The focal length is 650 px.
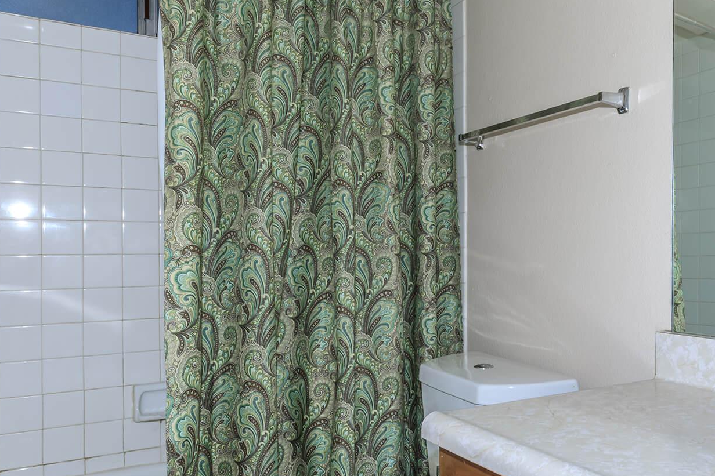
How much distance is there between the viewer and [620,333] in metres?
1.40

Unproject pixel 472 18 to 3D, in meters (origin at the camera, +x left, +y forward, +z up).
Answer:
(-0.37, 2.11, 0.68)

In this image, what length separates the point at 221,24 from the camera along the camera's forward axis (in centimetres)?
186

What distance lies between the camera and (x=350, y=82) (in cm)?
198

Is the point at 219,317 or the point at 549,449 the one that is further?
the point at 219,317

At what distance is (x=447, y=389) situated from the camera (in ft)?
5.23

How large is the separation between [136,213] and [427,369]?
1.20 metres

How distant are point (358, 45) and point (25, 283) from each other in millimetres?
1274

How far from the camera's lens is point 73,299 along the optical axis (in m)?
2.29

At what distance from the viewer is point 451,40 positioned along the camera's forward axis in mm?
2162

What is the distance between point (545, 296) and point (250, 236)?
808mm

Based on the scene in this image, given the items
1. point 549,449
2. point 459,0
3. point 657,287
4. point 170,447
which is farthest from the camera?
point 459,0

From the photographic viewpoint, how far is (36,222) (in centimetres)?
228

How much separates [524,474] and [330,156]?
4.37 feet

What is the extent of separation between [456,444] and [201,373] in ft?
3.04

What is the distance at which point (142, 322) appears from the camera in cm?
236

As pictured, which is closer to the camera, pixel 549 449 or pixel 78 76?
pixel 549 449

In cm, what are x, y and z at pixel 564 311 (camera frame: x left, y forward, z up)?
(-53, 160, -19)

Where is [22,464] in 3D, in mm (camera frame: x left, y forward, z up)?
(1028, 2199, -725)

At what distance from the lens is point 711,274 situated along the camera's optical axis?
3.85 ft

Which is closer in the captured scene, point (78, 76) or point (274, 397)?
point (274, 397)

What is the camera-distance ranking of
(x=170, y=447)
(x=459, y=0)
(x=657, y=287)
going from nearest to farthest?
1. (x=657, y=287)
2. (x=170, y=447)
3. (x=459, y=0)

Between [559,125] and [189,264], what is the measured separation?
3.24 feet
